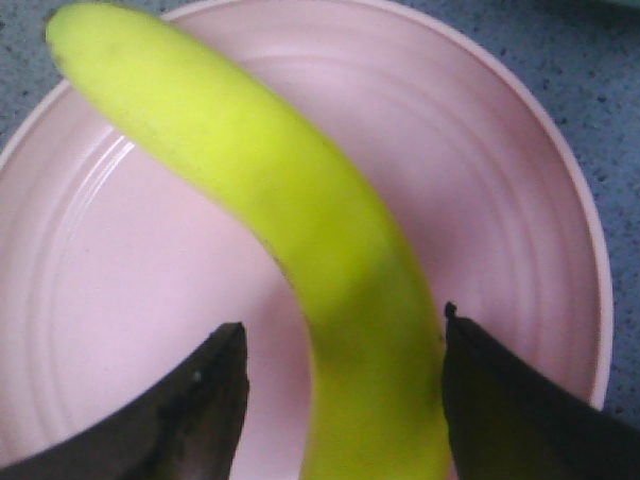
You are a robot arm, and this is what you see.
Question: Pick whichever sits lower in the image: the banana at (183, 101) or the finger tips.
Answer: In the image, the finger tips appear lower than the banana at (183, 101).

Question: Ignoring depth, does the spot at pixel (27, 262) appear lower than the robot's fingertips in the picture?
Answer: No.

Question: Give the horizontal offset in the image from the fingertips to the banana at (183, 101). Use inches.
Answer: 1.6 in to the left, approximately.

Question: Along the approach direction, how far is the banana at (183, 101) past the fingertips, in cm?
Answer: Roughly 4.6 cm.

